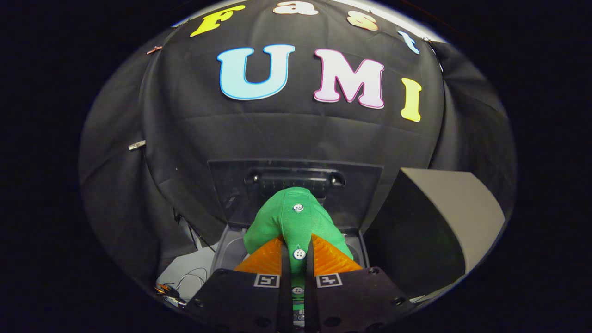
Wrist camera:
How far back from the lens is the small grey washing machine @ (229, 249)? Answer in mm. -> 299 millimetres
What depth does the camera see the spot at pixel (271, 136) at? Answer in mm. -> 608 millimetres
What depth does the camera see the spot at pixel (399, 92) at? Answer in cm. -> 54.9 centimetres
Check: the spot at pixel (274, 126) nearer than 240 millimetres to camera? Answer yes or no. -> no
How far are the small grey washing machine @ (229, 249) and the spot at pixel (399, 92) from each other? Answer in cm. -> 101.7 centimetres
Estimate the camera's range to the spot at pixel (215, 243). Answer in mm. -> 946 millimetres
